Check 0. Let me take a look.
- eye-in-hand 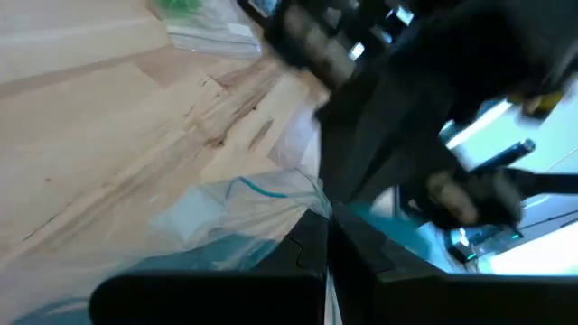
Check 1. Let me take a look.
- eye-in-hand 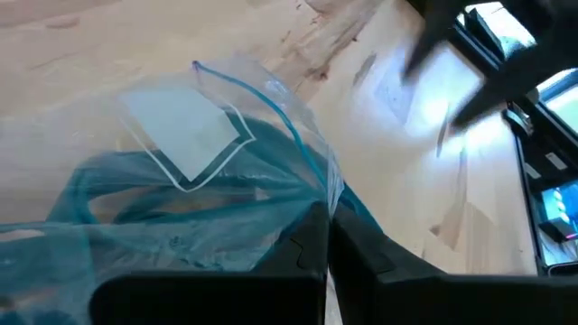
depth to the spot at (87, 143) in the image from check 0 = 22.2 cm
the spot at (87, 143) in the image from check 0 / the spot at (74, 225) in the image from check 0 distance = 7.0 cm
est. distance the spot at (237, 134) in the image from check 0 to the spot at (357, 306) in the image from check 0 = 29.9 cm
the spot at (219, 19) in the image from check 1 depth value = 22.7 cm
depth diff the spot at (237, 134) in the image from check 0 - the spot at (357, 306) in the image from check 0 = 28.0 cm
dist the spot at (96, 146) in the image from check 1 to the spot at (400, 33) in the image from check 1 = 42.7 cm
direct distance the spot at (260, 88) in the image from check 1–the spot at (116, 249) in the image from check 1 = 13.8 cm
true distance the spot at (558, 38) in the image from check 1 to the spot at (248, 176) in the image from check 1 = 18.4 cm
